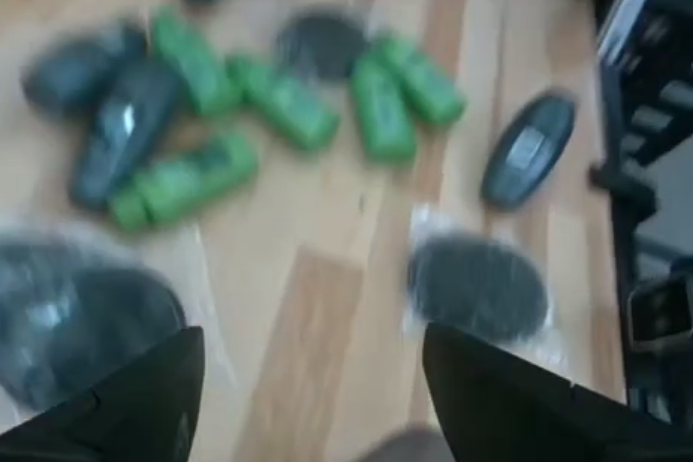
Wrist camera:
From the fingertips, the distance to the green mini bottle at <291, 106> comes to 0.27 metres.
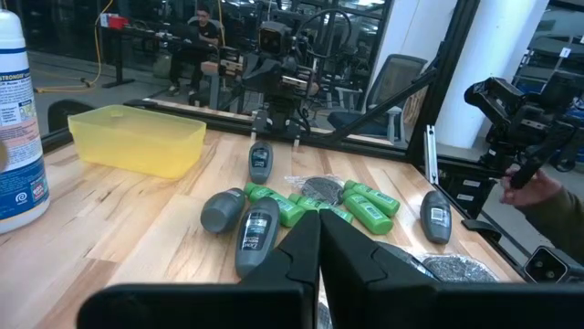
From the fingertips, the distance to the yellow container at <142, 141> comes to 0.42 metres.
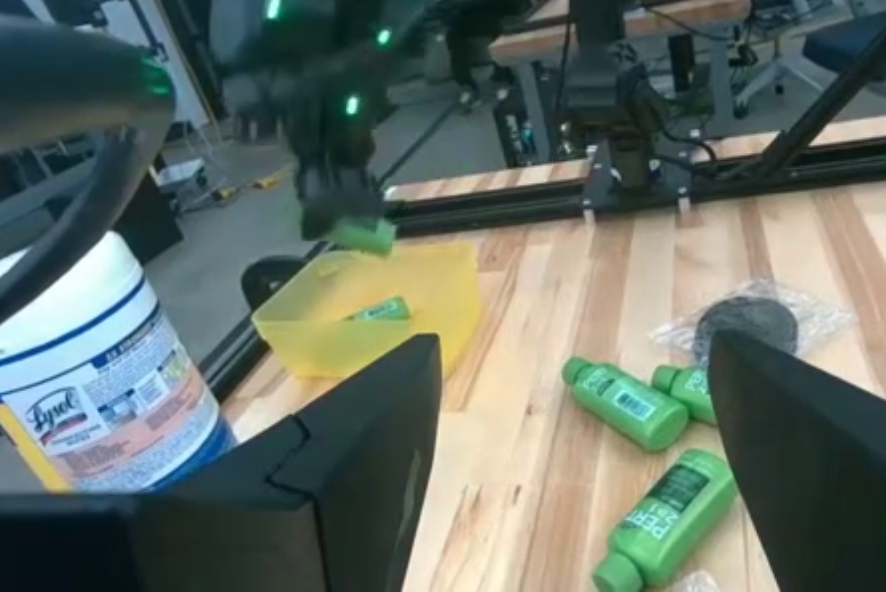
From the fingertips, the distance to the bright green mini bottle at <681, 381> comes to 0.35 metres.
